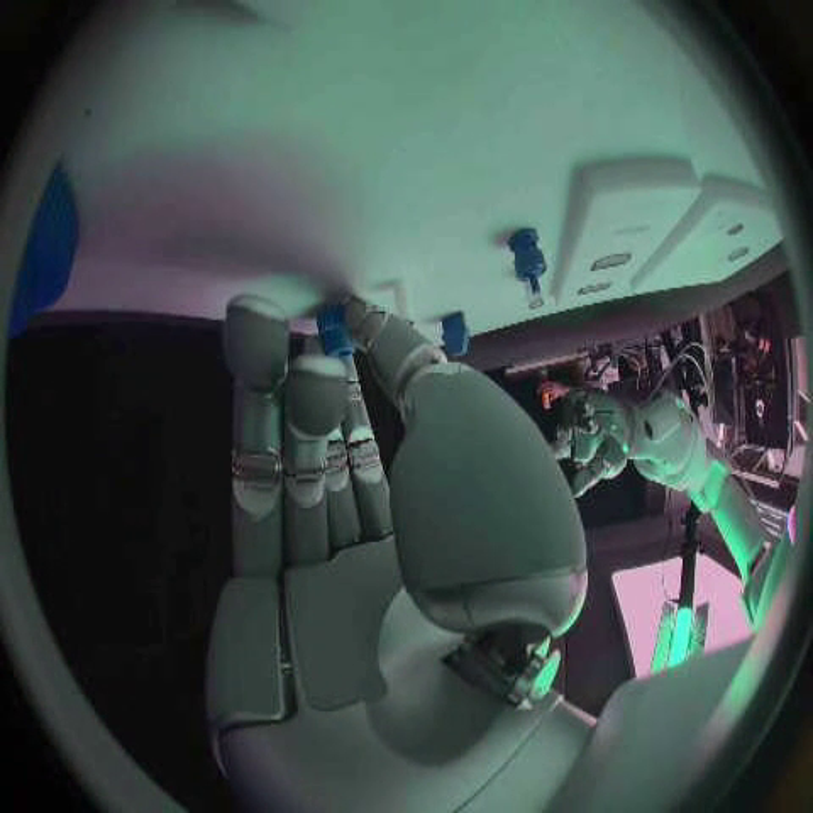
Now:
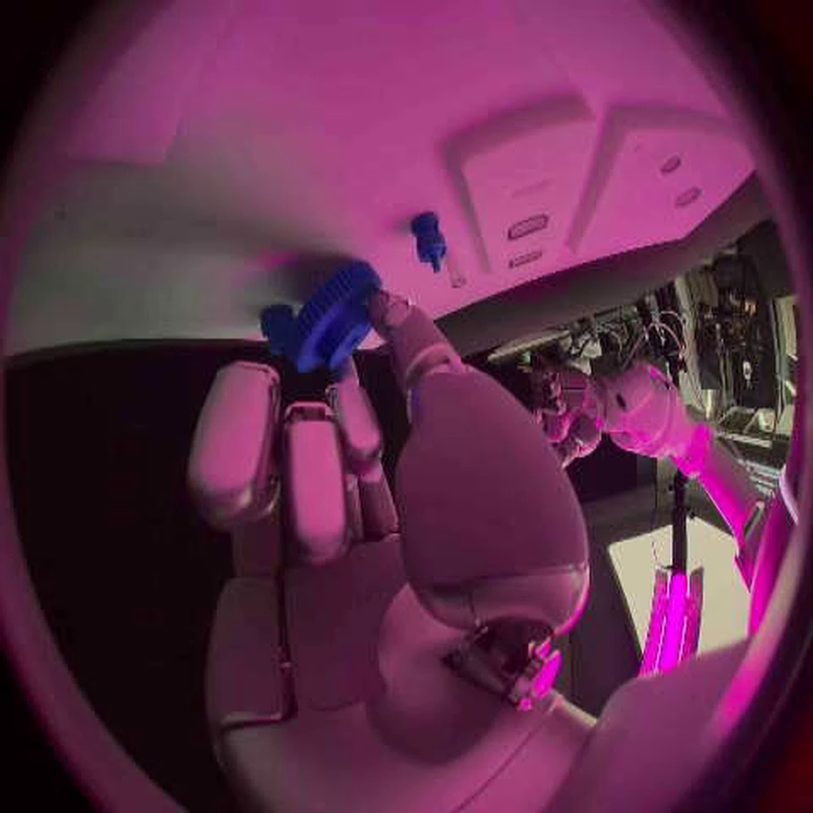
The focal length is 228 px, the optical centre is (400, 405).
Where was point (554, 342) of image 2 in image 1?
[572, 363]
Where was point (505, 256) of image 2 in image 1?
[579, 284]
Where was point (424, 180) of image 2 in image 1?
[544, 199]
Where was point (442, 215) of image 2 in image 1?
[542, 236]
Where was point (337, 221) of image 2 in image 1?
[447, 217]
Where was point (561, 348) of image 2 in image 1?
[580, 369]
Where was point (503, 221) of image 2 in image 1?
[595, 253]
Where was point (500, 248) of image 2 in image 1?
[579, 276]
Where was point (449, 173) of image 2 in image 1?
[569, 199]
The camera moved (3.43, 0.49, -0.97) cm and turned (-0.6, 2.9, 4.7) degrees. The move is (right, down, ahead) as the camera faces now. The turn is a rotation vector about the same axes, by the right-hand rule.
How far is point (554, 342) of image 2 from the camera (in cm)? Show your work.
Same point in image 1: (572, 363)
Lens distortion: too large to triangulate
Estimated depth ≈ 135.0 cm
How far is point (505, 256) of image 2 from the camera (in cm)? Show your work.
Same point in image 1: (579, 284)
Lens distortion: too large to triangulate
Estimated depth ≈ 12.2 cm
